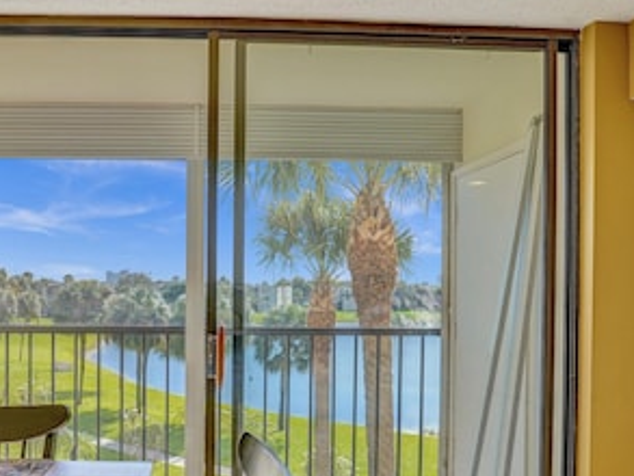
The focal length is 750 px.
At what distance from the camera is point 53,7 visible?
2.86 m

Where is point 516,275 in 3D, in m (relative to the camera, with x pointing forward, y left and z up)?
(3.57, -0.88, -0.18)

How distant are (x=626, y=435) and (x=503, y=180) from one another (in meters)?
1.20

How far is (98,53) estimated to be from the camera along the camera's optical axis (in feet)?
12.2

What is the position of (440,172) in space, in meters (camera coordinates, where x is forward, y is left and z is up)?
(3.60, -0.55, 0.30)

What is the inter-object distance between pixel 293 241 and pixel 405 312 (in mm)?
635

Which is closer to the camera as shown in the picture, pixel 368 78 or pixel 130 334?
pixel 368 78

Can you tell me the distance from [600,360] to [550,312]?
277mm

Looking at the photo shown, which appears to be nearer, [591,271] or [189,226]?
[591,271]

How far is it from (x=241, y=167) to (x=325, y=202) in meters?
0.46

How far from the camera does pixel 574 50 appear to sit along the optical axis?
11.2 feet

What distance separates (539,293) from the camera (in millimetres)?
3439

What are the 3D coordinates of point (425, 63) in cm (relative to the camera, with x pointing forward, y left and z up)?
(353, -46, 77)

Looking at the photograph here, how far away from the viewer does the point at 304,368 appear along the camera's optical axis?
11.4 feet

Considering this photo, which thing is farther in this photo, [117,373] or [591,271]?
[117,373]

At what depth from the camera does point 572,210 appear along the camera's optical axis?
335 centimetres

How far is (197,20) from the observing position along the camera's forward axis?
3.07 m

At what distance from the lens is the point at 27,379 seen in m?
4.18

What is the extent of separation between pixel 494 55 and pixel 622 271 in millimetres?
1097

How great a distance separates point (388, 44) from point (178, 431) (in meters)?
2.36

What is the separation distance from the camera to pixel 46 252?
13.4 ft
